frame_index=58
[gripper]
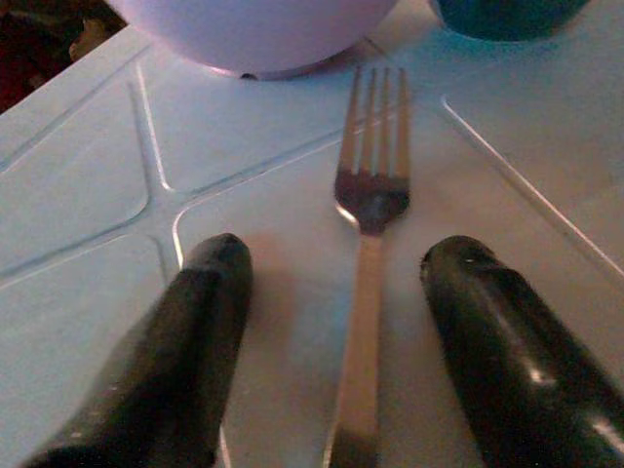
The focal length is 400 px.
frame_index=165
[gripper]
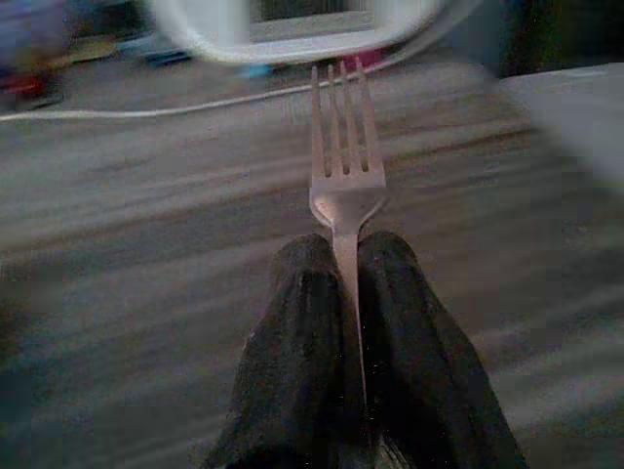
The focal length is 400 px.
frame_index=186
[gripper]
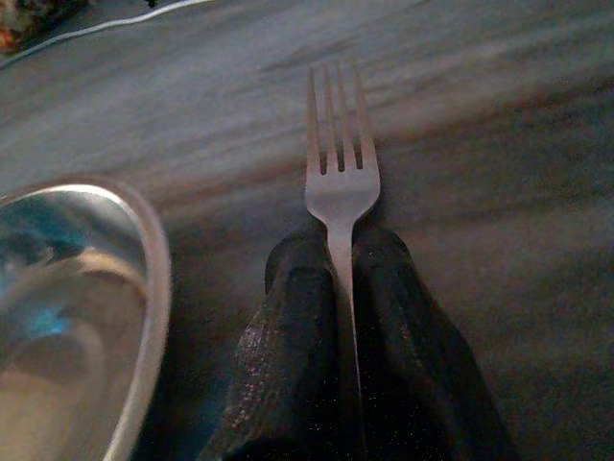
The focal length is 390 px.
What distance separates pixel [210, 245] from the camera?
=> 121 mm
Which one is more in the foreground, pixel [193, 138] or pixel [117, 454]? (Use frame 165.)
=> pixel [117, 454]
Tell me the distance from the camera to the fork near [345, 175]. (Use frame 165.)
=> 121 mm
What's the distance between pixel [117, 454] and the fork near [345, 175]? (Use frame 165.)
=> 114 mm
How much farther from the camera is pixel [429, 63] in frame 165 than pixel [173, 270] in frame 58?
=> 236 mm
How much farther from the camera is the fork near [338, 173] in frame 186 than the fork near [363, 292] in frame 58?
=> 21 mm
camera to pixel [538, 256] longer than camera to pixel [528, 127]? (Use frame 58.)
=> no
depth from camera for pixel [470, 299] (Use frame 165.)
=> 155 mm
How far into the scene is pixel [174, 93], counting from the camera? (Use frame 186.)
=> 199 mm
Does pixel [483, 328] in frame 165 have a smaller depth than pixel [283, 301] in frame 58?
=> no
